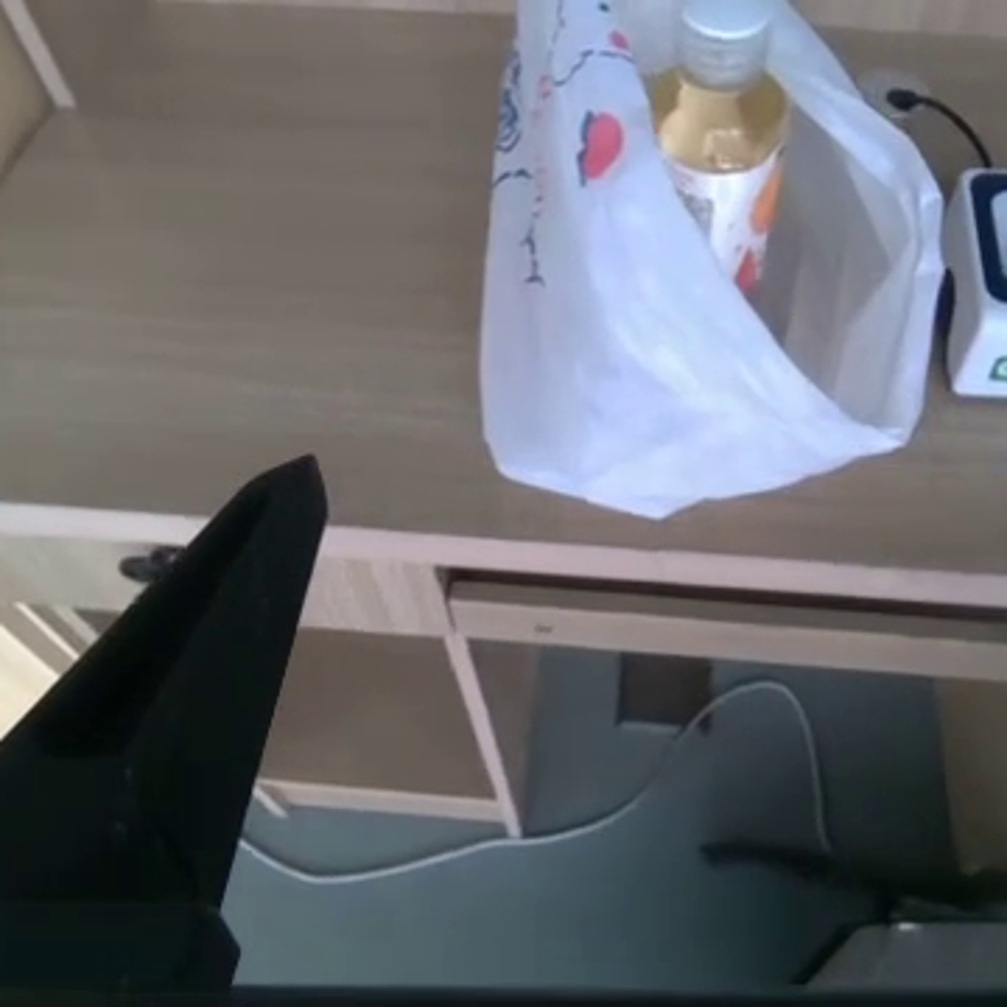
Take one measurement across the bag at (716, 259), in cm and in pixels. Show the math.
Actual size ≈ 21.3 cm
Opposite edges: (487, 254), (940, 265)
Apparent size = sqrt((940 - 487)^2 + (265 - 254)^2) = 453 px
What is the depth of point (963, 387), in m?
0.489
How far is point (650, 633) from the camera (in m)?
0.556
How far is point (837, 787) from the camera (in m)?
1.086
